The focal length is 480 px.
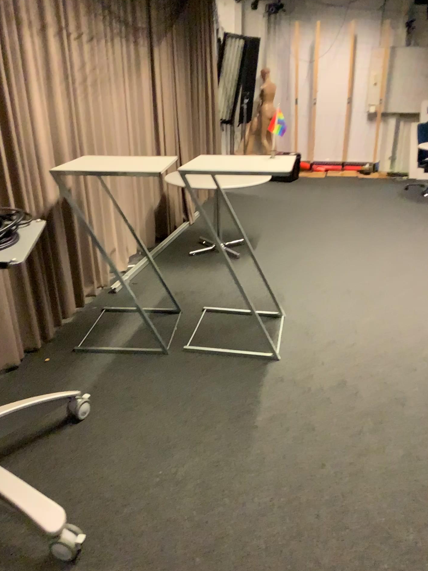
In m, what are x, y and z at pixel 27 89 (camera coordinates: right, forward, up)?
(-1.03, 2.65, 1.09)

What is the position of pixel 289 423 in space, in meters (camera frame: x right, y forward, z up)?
(0.36, 2.29, -0.66)

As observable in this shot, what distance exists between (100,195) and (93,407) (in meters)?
1.78

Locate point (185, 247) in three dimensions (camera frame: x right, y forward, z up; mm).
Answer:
(-278, 4726, 378)

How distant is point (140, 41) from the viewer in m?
4.08

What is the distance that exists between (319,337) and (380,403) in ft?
2.35

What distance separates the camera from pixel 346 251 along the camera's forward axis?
4.60 metres

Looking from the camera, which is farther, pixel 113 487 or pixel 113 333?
pixel 113 333

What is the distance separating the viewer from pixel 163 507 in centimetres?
185

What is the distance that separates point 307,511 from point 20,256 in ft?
4.57

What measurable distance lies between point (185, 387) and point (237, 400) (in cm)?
30

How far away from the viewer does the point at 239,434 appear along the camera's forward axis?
223cm

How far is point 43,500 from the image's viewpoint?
168 cm

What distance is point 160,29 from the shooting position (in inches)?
175

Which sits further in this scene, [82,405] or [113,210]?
[113,210]

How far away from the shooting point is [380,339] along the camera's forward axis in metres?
3.02

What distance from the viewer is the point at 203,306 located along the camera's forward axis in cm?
350

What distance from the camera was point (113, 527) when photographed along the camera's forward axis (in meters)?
1.77

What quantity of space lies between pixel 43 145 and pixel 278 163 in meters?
1.44

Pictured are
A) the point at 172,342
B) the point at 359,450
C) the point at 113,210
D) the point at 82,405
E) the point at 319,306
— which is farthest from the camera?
the point at 113,210

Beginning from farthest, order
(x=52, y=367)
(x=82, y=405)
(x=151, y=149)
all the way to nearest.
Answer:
(x=151, y=149) > (x=52, y=367) > (x=82, y=405)

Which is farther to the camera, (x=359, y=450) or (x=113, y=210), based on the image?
(x=113, y=210)

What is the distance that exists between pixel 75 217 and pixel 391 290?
2427 mm
